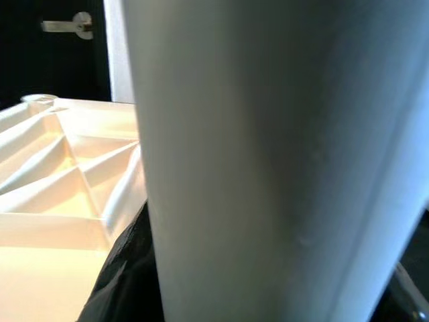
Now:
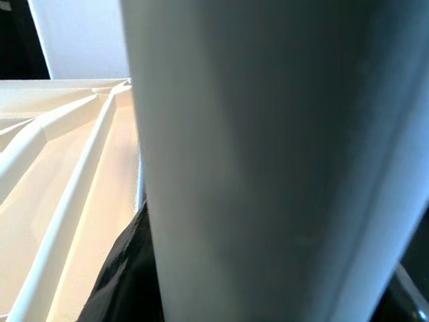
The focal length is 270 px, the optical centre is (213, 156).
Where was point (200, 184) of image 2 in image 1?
out of view
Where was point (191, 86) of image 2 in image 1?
out of view
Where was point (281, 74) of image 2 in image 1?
out of view
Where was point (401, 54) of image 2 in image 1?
out of view
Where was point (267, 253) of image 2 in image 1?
out of view
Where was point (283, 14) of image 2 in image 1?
out of view
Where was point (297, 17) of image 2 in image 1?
out of view
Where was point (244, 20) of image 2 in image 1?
out of view
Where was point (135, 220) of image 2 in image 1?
on the gripper
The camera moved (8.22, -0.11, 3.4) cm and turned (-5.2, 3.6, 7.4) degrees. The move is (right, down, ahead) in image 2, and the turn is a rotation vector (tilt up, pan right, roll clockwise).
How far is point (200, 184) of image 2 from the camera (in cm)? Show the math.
Match in image 1: out of view, so can't triangulate
Depth by eye ≈ 5.0 cm
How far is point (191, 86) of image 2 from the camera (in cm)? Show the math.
Match in image 1: out of view, so can't triangulate
Depth by eye ≈ 4.4 cm
